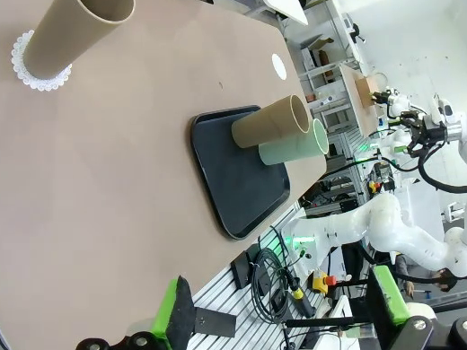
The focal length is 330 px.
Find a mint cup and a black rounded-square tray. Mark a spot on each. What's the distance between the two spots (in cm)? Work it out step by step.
Mint cup: pixel (308, 144), depth ≈ 72.8 cm
Black rounded-square tray: pixel (246, 189), depth ≈ 72.2 cm
Gap across the image ≈ 17.3 cm
Depth gap = 72.8 - 72.2 = 0.6 cm
Distance = √(gap across the image² + depth gap²) = √(17.3² + 0.6²) = 17.3 cm
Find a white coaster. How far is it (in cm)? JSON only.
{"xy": [48, 84], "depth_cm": 36.3}
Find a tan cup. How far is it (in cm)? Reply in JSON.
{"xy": [94, 1], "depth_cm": 31.8}
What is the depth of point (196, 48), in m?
0.678
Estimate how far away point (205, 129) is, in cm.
64.4
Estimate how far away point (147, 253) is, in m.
0.459
